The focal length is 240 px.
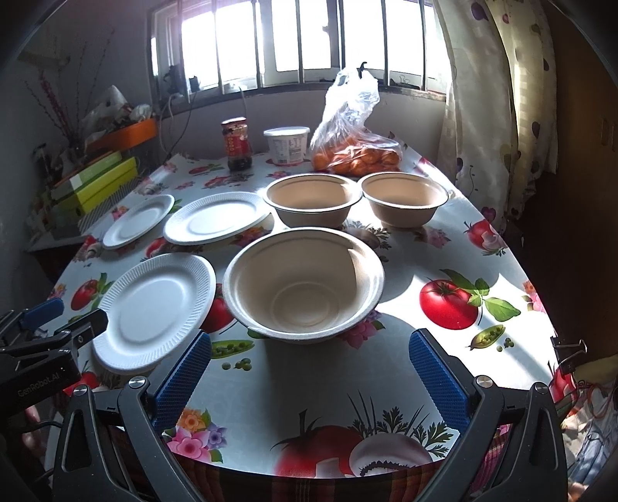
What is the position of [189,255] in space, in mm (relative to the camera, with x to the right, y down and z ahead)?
(-150, -9, 274)

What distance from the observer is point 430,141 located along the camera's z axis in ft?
2.245

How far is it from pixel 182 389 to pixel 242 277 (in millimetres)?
140

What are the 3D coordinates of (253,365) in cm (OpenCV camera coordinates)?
(-4.5, 8.4, 17.8)

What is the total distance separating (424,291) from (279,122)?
0.717 meters

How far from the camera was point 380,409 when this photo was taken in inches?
5.58

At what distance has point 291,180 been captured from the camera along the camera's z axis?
0.346 metres

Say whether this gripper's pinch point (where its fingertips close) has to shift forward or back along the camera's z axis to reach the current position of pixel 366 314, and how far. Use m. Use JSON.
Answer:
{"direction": "forward", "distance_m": 0.025}

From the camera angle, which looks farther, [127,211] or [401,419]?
[127,211]

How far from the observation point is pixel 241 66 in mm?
594

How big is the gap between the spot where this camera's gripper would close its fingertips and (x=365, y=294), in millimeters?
75

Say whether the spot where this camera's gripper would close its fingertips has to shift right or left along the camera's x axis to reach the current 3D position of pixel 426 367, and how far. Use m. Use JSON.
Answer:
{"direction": "right", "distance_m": 0.050}

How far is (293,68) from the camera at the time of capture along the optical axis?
2.072ft

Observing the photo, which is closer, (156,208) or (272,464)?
(272,464)

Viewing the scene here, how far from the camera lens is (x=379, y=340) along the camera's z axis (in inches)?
7.43

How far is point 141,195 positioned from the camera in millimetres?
494

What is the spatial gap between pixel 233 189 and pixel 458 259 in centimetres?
43.1

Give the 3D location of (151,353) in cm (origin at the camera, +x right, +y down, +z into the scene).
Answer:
(-14.6, 8.4, 17.3)

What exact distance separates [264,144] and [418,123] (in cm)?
54.1

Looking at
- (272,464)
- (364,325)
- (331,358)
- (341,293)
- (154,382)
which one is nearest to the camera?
(154,382)

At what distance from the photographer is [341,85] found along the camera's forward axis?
0.412 metres

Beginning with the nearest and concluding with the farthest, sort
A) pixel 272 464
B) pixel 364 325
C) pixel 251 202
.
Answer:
pixel 272 464, pixel 364 325, pixel 251 202

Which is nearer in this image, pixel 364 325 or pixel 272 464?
pixel 272 464

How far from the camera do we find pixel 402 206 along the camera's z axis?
261 millimetres

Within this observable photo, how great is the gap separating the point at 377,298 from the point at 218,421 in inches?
5.95

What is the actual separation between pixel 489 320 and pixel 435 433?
13.2 centimetres

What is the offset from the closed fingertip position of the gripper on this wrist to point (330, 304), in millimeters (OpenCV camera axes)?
(20, 3, 92)
